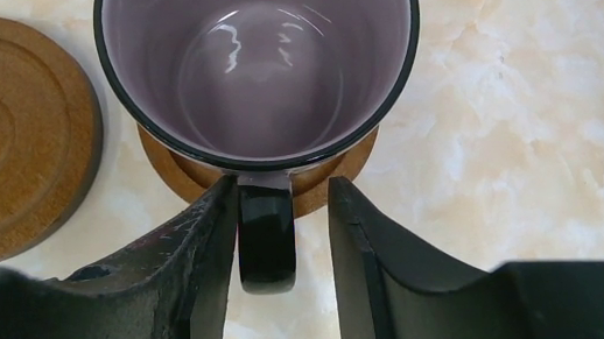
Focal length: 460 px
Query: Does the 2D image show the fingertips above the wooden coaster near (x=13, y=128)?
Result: No.
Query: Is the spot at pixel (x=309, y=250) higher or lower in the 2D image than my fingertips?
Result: The spot at pixel (x=309, y=250) is lower in the 2D image.
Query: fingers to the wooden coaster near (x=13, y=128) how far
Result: About 13.1 centimeters straight-line.
